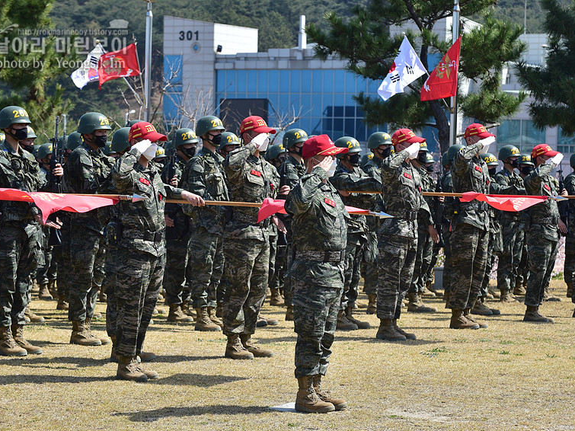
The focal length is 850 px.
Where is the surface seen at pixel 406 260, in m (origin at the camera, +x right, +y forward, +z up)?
(1.46, 10.42, -0.55)

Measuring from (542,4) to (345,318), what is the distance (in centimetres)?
1026

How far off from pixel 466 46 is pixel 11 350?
12684 millimetres

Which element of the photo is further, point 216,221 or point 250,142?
point 216,221

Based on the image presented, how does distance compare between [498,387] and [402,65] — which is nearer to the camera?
[498,387]

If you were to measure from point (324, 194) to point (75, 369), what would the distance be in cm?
315

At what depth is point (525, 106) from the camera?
2058 centimetres

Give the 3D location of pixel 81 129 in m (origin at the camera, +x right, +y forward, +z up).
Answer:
(-2.31, 9.45, 0.97)

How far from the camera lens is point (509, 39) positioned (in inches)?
710

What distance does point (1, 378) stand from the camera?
7.77m

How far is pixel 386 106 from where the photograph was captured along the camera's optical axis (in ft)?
64.3

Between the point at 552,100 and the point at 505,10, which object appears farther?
the point at 505,10

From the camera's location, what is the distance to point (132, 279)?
7.65 meters

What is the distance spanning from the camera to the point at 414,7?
64.7 ft

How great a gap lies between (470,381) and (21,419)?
4049mm

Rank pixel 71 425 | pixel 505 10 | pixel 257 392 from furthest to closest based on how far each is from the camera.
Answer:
1. pixel 505 10
2. pixel 257 392
3. pixel 71 425

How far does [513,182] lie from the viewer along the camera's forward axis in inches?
565

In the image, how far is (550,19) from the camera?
59.7ft

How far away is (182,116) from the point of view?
103 feet

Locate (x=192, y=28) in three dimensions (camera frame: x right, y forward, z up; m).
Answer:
(-7.53, 66.94, 14.80)

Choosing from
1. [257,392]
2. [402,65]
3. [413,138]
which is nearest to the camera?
[257,392]

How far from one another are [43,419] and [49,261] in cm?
728

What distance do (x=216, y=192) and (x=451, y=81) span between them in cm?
822
